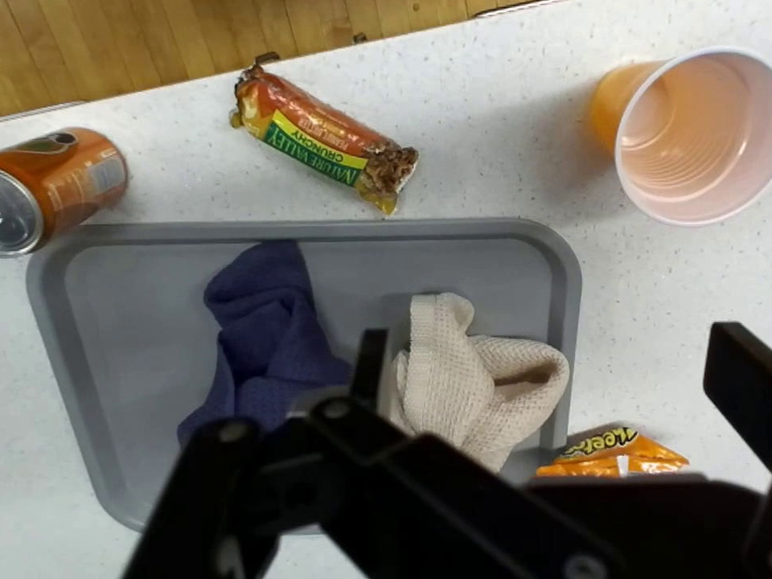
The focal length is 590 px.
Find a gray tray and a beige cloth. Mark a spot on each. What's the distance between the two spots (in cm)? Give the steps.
Gray tray: at (117, 280), depth: about 45.1 cm
Beige cloth: at (482, 383), depth: about 44.9 cm
Difference across the image: about 29.0 cm
Depth difference = 45.1 - 44.9 = 0.2 cm
Distance = sqrt(difference across the image^2 + depth difference^2) = sqrt(29.0^2 + 0.2^2) = 29.0 cm
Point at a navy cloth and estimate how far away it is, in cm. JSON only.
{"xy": [277, 363], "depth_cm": 41.5}
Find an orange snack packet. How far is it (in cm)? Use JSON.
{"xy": [610, 451], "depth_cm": 51.3}
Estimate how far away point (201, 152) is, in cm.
41.8
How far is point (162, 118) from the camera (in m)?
0.41
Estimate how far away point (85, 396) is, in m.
0.48
